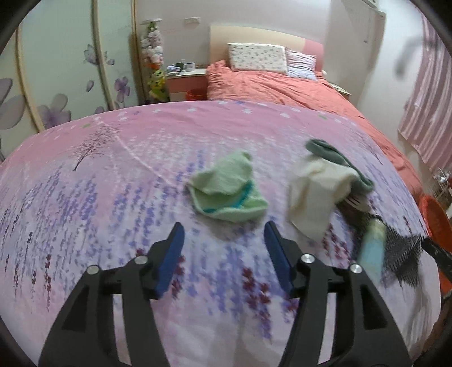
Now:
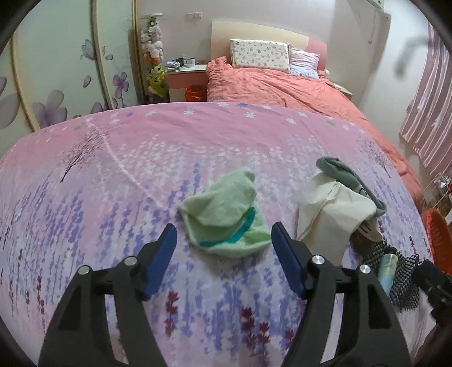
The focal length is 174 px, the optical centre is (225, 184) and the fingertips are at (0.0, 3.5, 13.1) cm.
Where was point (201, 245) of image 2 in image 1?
[205, 212]
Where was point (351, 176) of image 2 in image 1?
[336, 154]
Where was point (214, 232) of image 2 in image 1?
[217, 200]
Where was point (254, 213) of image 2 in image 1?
[251, 186]
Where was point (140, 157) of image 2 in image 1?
[150, 147]
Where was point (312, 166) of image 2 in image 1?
[303, 151]
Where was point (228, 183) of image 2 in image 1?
[228, 160]
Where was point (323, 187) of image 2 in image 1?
[311, 164]
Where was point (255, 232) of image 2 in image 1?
[253, 200]
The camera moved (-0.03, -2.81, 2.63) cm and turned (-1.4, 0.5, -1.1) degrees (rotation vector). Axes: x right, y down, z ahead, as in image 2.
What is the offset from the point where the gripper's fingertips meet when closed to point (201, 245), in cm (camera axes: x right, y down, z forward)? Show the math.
Same point in image 1: (205, 212)
Lens distortion: small
With the camera's turn undone = (205, 212) rotated by (1.4, -0.5, 1.1) degrees = (203, 207)
Disparity in y = 207 - 245 = -38 px
Pixels from centre = 207 - 184 = 23 px
Depth = (focal length * move down - pixels from centre * move ahead) / disparity = (174 * (-2.81) - 23 * 2.63) / (-38) = (-488.94 - 60.49) / (-38) = -549.43 / (-38) = 14.5 cm
Right of the camera: about -2.1 cm
Down from the camera: about 5.3 cm
Offset = (right, down, depth) - fingertips = (-2.1, 5.3, 14.5) - (0.0, 3.5, 13.1) = (-2.1, 1.8, 1.4) cm
Is that point where the fingertips would close? no
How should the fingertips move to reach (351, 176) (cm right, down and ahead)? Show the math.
Same point in image 1: (336, 154)
Lens distortion: too large to triangulate
Depth: about 14.5 cm
Right of the camera: about 13.0 cm
Down from the camera: about -0.9 cm
Offset = (right, down, depth) - fingertips = (13.0, -0.9, 14.5) - (0.0, 3.5, 13.1) = (13.0, -4.4, 1.4) cm
Is that point where the fingertips would close? no
